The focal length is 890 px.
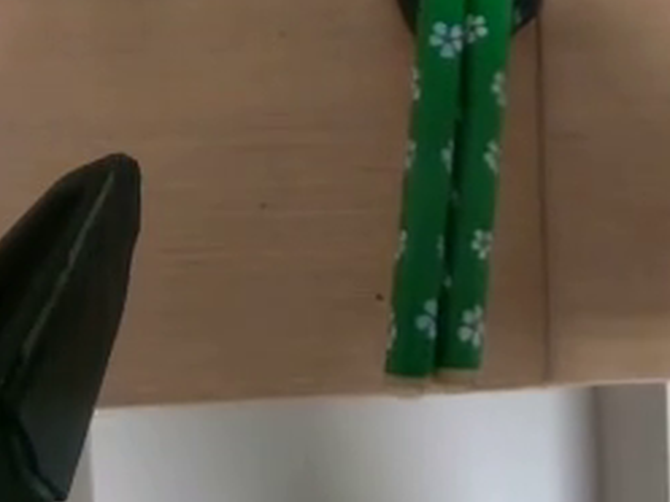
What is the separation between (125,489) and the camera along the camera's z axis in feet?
1.807

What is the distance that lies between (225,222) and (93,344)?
0.131 feet

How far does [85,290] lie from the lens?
10.1 centimetres

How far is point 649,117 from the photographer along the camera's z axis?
134mm

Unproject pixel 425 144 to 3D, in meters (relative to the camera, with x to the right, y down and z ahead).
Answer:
(0.013, -0.015, 0.124)

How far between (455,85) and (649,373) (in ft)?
0.186

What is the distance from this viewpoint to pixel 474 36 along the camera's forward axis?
4.87 inches

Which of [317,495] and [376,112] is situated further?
[317,495]

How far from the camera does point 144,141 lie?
141mm

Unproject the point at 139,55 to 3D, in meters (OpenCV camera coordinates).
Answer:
(-0.030, -0.031, 0.140)

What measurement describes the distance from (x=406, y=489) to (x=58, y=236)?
0.461m

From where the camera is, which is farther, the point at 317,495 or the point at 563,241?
the point at 317,495

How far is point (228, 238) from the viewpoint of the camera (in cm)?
14.1

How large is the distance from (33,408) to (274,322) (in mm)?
58

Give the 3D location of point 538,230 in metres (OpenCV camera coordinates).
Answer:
(0.032, -0.003, 0.137)

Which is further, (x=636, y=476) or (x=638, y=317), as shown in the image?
(x=636, y=476)

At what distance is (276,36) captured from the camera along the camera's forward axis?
13.7 cm

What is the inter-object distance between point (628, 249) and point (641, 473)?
335 millimetres

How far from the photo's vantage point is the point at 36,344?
0.089 metres

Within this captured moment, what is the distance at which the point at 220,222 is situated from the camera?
14.1 cm

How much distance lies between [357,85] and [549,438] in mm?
420
